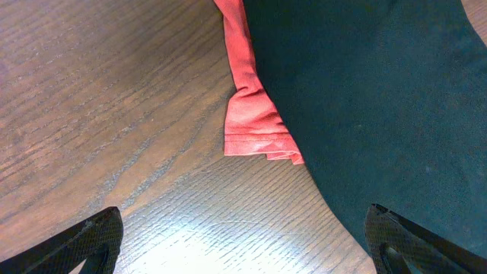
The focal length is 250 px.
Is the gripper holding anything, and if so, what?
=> The gripper's jaws are open and nothing is held between them.
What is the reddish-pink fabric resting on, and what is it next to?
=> The reddish-pink fabric is on a wood-grain surface, next to a large dark cloth.
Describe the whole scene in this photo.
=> A large, very dark cloth covers much of the right side of a brown wood-grain surface, with a strip of reddish-pink fabric along its left edge. Two dark gripper fingers reach in from the bottom left and bottom right corners. The left side of the surface is mostly bare.
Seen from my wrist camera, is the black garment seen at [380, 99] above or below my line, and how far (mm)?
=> Jog 4 mm up.
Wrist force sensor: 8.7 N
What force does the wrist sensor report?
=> 8.7 N
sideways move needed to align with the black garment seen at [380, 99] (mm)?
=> 136 mm to the right.
